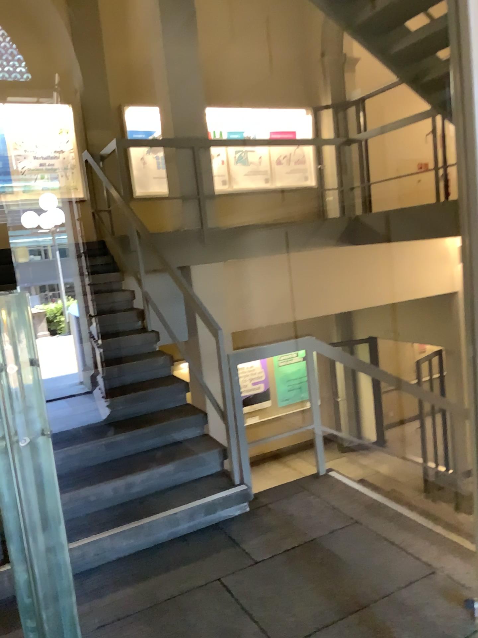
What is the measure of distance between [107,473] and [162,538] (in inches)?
21.0

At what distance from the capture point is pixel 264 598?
2.37 m

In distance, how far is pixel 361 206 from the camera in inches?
108

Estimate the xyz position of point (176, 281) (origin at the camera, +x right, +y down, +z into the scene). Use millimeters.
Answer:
(-412, -204, 3555)

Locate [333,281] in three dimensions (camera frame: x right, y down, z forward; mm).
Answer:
(554, -176, 3057)

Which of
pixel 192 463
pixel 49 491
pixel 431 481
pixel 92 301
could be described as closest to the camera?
pixel 49 491

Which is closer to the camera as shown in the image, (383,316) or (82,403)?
(383,316)

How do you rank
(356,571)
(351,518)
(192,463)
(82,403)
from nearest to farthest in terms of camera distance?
1. (356,571)
2. (351,518)
3. (192,463)
4. (82,403)

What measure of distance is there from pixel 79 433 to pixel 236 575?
1.43 meters

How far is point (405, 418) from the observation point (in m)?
2.80

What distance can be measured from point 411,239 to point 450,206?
0.94 ft

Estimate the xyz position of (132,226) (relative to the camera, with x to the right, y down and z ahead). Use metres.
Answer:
(-0.87, -0.70, 4.34)

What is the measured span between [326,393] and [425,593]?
4.37 feet

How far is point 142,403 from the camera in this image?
364 cm

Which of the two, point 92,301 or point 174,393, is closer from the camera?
point 174,393

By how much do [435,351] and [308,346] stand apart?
3.09ft

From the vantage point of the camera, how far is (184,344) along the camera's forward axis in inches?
145

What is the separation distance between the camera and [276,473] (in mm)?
3609

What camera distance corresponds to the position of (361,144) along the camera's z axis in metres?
2.81

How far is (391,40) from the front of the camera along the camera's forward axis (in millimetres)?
2527

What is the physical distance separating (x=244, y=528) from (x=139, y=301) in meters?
2.16

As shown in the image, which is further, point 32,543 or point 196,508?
point 196,508

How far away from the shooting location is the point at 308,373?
11.2 ft
